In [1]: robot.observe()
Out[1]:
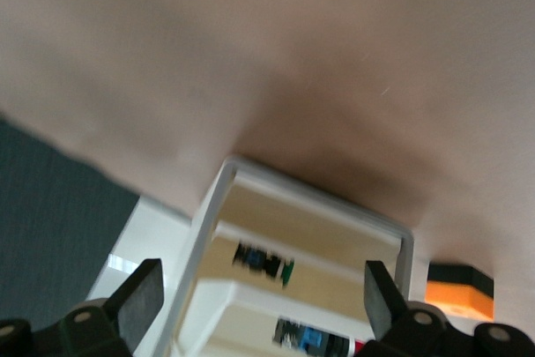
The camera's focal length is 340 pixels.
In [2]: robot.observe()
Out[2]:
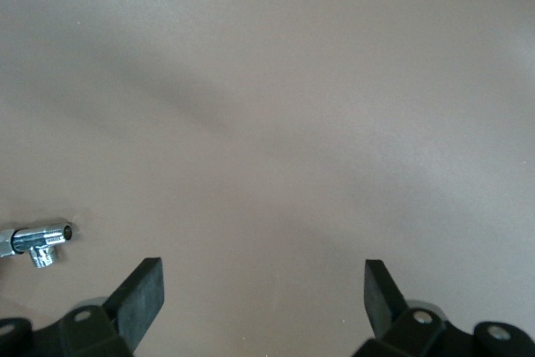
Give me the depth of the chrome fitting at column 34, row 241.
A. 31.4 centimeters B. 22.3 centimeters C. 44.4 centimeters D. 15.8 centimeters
A

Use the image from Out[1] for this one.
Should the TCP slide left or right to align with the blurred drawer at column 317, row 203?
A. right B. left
A

